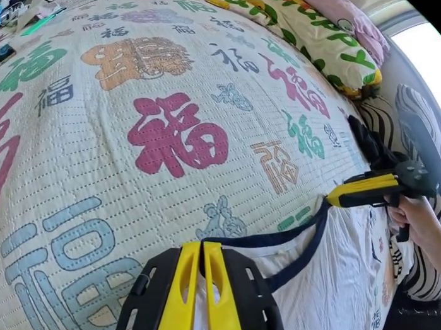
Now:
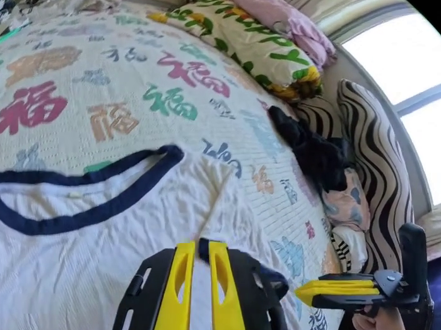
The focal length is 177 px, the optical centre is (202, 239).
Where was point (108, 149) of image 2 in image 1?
[287, 203]
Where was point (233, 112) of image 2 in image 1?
[337, 138]
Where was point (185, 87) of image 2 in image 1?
[305, 112]
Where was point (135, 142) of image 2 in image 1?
[303, 195]
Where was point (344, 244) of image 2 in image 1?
[398, 252]
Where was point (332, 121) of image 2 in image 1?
[392, 125]
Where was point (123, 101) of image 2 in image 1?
[277, 138]
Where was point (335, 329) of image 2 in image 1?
[383, 321]
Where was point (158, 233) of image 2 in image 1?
[323, 276]
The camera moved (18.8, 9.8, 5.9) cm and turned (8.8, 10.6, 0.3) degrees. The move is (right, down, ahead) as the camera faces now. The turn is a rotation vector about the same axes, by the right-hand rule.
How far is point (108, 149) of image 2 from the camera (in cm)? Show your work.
In image 1: (287, 203)
Lens distortion: too large to triangulate
Depth by eye ≈ 18.2 cm
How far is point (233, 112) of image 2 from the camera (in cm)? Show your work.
In image 1: (337, 138)
Lens distortion: too large to triangulate
Depth by eye ≈ 33.7 cm
